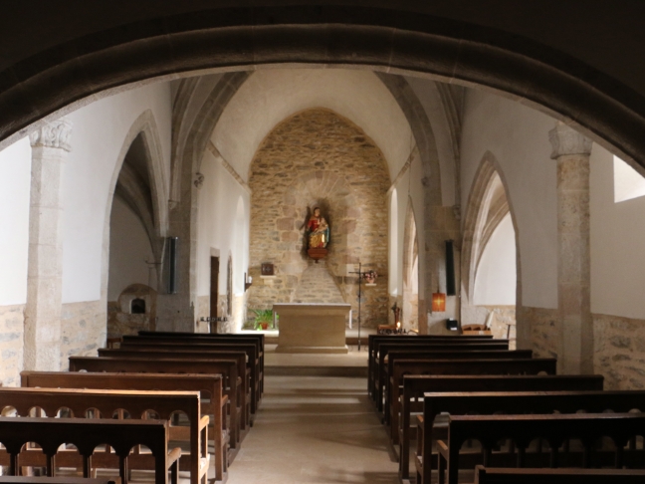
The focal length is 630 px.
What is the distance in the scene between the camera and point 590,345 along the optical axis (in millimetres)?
5551

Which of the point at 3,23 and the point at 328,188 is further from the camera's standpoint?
the point at 328,188

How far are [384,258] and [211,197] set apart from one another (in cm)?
646

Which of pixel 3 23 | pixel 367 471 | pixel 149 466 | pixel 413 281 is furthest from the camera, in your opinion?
pixel 413 281

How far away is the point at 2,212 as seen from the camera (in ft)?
15.7

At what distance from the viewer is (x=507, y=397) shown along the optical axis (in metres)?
3.39

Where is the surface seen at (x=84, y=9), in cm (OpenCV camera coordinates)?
(-116, -113, 304)

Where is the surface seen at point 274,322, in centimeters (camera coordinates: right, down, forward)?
(-117, 194, 1522)

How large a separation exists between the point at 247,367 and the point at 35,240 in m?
2.35

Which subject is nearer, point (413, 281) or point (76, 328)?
point (76, 328)

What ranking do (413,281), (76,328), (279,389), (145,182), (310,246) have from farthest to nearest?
(310,246), (413,281), (145,182), (279,389), (76,328)

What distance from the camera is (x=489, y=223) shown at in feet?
35.3

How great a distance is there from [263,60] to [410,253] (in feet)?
35.3

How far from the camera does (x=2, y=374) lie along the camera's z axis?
473cm

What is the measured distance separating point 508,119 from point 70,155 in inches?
201

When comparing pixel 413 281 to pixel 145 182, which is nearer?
pixel 145 182

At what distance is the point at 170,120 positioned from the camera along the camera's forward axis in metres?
10.3

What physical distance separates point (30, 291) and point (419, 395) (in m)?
3.31

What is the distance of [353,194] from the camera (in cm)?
1659

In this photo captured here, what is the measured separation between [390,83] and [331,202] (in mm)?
6741

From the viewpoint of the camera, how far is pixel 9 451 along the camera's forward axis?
8.32 ft

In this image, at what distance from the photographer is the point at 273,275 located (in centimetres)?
1656

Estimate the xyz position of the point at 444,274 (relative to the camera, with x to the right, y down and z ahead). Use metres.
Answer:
(1.99, 0.53, 10.26)
